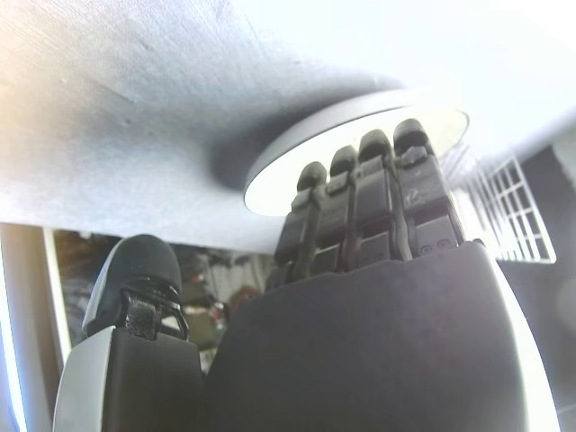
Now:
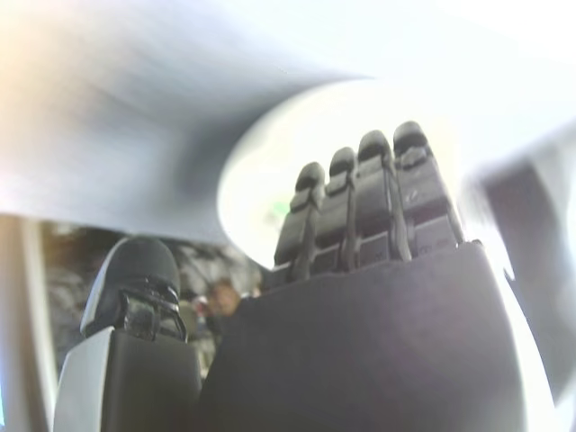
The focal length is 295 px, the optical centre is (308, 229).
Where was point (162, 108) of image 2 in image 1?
[181, 111]
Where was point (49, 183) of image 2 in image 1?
[67, 193]
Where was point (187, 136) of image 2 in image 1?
[206, 140]
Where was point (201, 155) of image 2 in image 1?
[220, 159]
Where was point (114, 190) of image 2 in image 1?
[133, 198]
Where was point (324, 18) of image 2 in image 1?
out of view
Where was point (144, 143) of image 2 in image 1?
[163, 149]
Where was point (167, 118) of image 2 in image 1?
[186, 121]
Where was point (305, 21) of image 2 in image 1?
out of view
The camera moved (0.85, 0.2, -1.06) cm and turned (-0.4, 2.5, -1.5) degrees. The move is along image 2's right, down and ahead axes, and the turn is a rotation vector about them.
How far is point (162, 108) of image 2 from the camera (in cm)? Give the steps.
In image 1: (181, 111)
Lens distortion: small
With the camera's turn undone = (181, 111) rotated by (0.4, -2.5, 1.5) degrees = (168, 103)
Parallax in x = 168 - 162 = 6 px, too small to triangulate
Depth by eye: about 15.5 cm
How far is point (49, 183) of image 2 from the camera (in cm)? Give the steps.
In image 1: (67, 193)
Lens distortion: small
With the camera's turn undone = (67, 193) rotated by (0.4, -2.5, 1.5) degrees = (46, 183)
Parallax in x = 46 - 49 = -3 px, too small to triangulate
Depth by eye: about 19.9 cm
